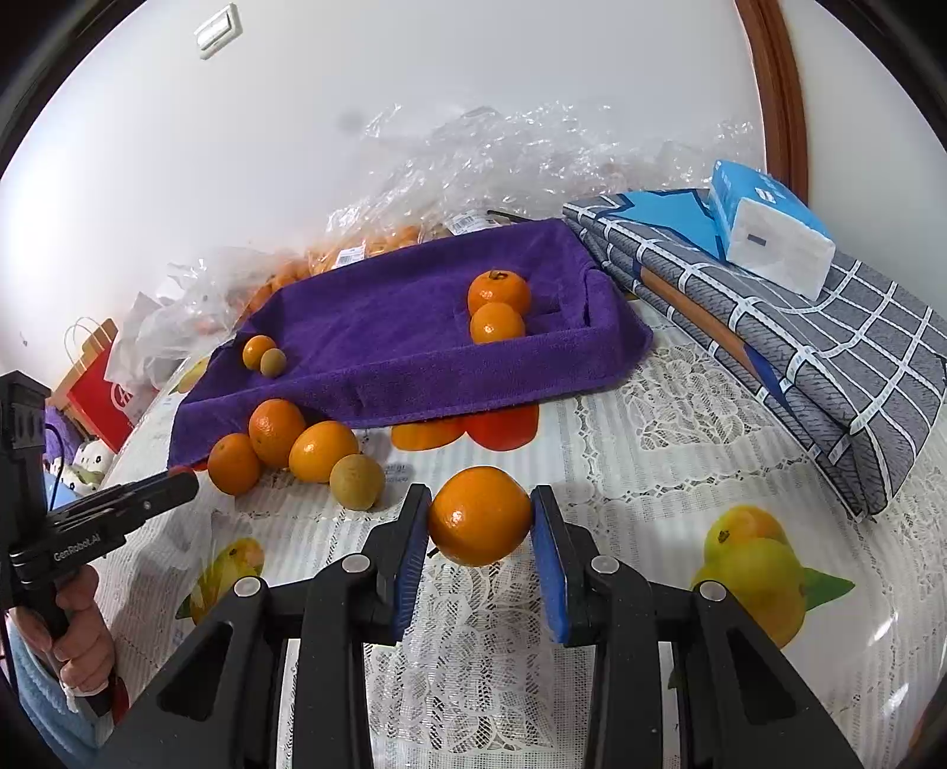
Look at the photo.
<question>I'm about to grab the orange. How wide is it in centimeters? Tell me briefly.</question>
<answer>3.2 centimetres, roughly.</answer>
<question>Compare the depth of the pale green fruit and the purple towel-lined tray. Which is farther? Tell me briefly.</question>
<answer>It would be the purple towel-lined tray.</answer>
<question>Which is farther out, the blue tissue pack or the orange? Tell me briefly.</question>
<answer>I think the blue tissue pack.</answer>
